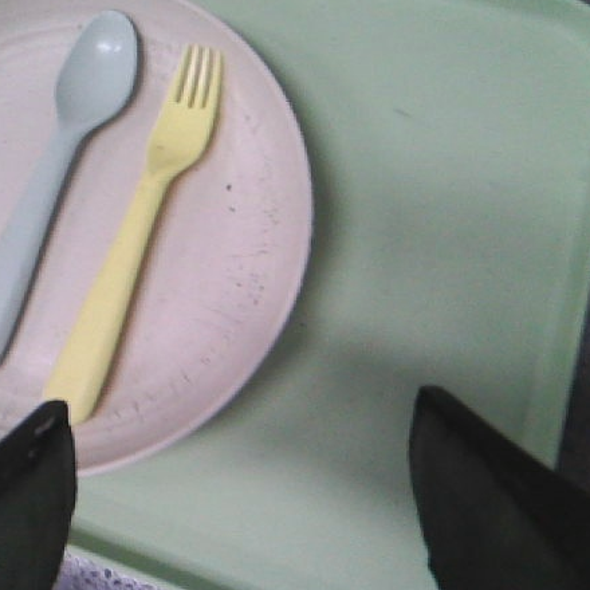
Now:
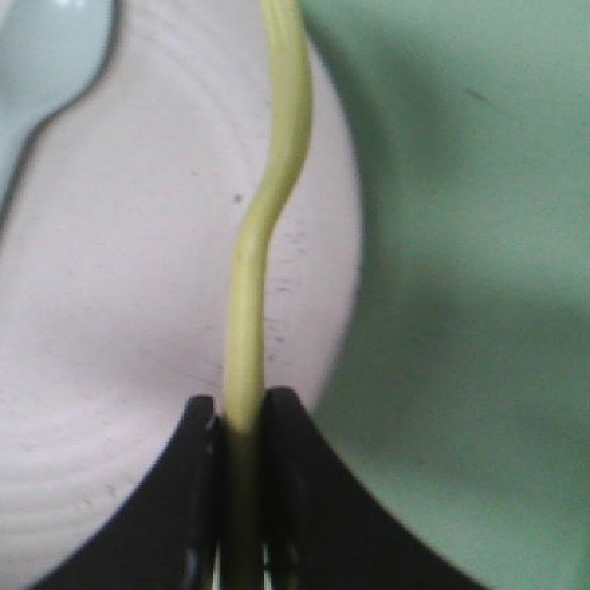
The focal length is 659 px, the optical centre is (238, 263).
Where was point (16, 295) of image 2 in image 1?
[67, 257]
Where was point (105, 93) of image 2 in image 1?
[134, 116]
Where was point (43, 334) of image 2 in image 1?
[86, 285]
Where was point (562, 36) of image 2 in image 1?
[464, 71]
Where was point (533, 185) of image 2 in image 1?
[447, 175]
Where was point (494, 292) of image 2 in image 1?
[422, 254]
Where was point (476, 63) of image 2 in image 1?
[401, 91]
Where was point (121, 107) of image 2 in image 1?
[145, 125]
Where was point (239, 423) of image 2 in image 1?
on the gripper
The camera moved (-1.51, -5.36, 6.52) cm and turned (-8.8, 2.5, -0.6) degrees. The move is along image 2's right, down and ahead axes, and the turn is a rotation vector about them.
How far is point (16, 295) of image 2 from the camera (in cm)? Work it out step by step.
Match in image 1: (67, 257)
Lens distortion: small
Corrected for the turn = (67, 257) rotated by (8.8, -2.5, 0.6) degrees = (34, 152)
Disparity in y = 152 - 295 = -143 px
Pixels from centre = 152 - 263 = -111 px
Depth = (focal length × move down - pixels from centre × move ahead) / disparity = (659 × (-5.36) - (-111) × 6.52) / (-143) = (-3532.24 - (-723.72)) / (-143) = -2808.52 / (-143) = 19.6 cm
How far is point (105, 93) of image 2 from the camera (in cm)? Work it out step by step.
Match in image 1: (134, 116)
Lens distortion: small
Corrected for the turn = (134, 116) rotated by (8.8, -2.5, 0.6) degrees = (101, 2)
Disparity in y = 2 - 93 = -91 px
Pixels from centre = 2 - 263 = -261 px
Depth = (focal length × move down - pixels from centre × move ahead) / disparity = (659 × (-5.36) - (-261) × 6.52) / (-91) = (-3532.24 - (-1701.72)) / (-91) = -1830.52 / (-91) = 20.1 cm
